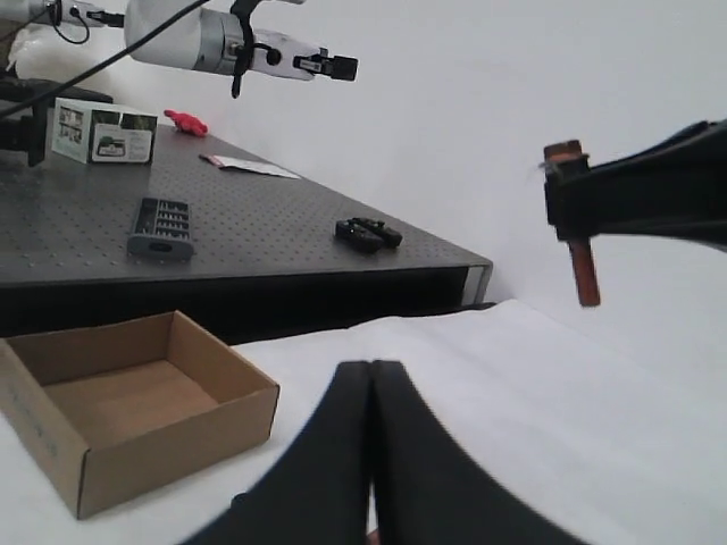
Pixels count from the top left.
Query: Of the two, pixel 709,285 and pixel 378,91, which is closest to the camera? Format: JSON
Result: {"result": "pixel 709,285"}
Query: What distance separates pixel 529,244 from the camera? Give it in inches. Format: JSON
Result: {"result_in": 36.4}
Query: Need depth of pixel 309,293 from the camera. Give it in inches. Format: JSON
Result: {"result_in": 27.9}
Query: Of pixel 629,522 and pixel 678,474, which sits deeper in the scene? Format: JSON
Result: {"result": "pixel 678,474"}
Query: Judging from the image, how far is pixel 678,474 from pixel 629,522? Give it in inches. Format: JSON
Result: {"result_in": 5.0}
